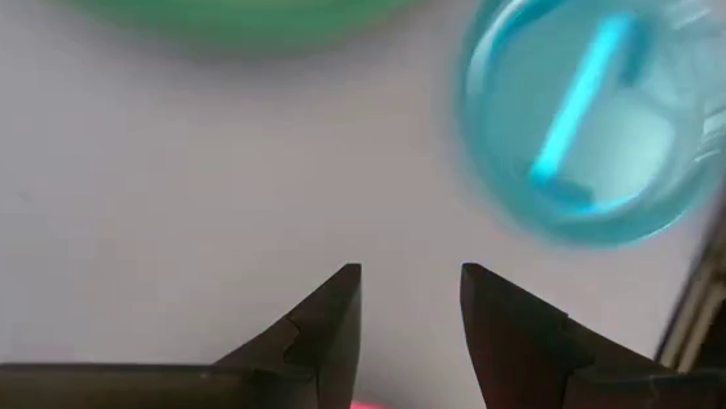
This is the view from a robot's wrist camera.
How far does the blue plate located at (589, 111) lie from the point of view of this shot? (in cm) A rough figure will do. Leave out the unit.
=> 23
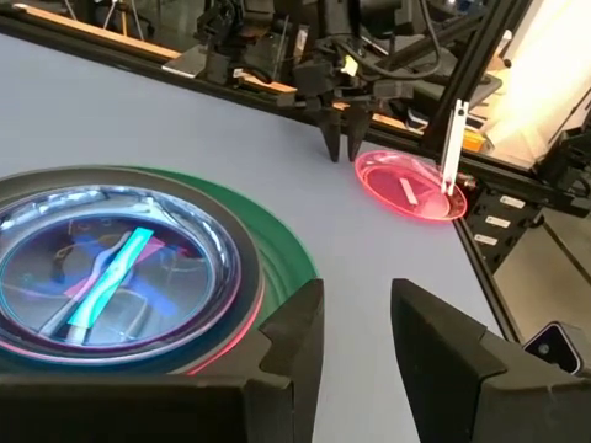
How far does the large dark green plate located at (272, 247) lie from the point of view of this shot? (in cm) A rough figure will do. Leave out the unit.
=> 31
